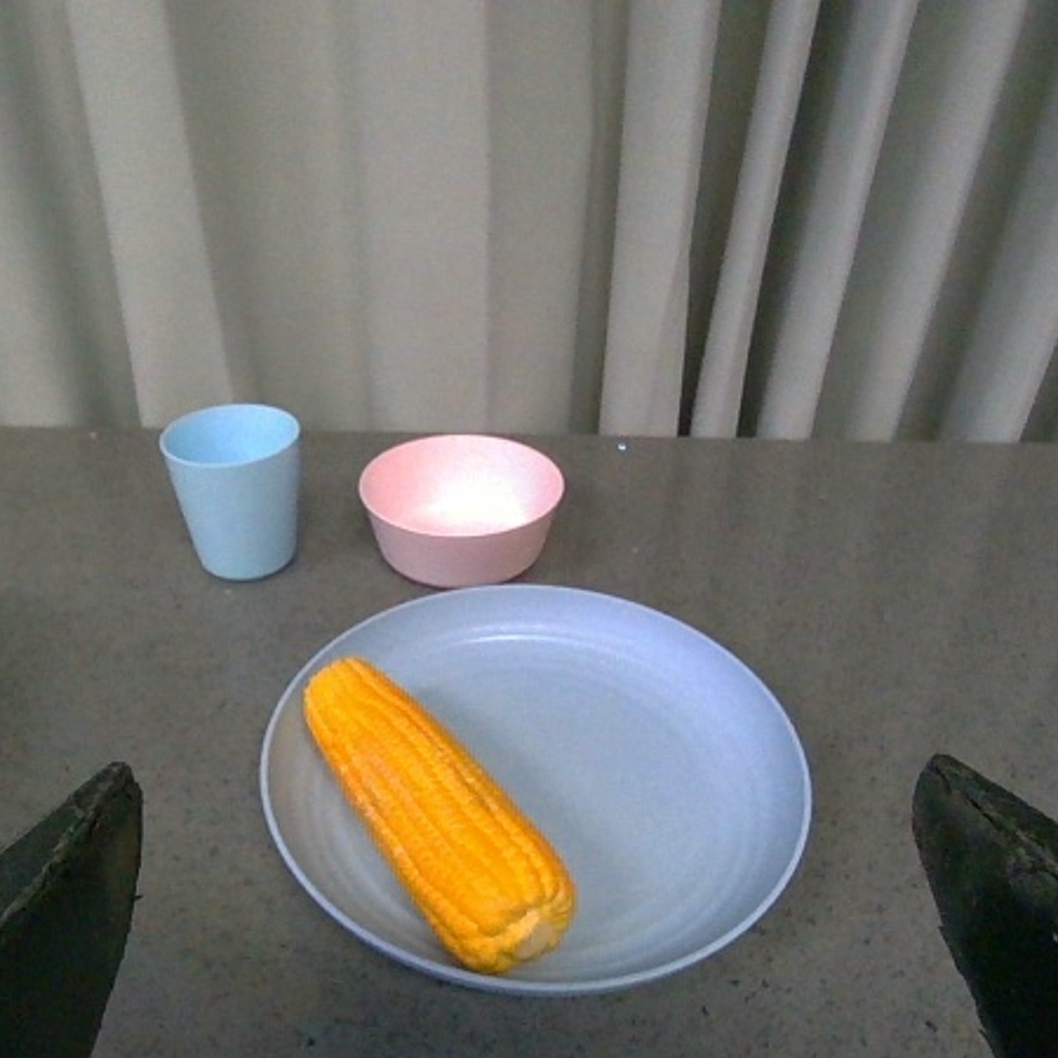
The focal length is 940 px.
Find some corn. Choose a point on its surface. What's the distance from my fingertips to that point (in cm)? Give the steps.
Where the fingertips would meet: pixel (520, 785), depth ≈ 10.0 cm
Corn: pixel (471, 859), depth ≈ 32.2 cm
Forward = object depth - fingertip depth = 32.2 - 10.0 = 22.2 cm
Right of the fingertips ≈ 0.0 cm
Down from the fingertips ≈ 7.5 cm
Straight-line distance = sqrt(forward^2 + right^2 + down^2) = sqrt(22.2^2 + 0.0^2 + 7.5^2) = 23.4 cm
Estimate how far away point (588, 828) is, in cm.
38.5
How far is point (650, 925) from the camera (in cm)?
34.6
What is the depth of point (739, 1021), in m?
0.321
